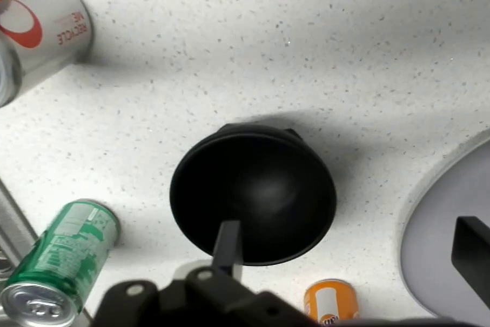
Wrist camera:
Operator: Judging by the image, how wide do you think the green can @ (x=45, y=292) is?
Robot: Close to 0.056 m.
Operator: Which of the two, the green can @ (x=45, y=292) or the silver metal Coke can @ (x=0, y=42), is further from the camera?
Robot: The farther one is the green can.
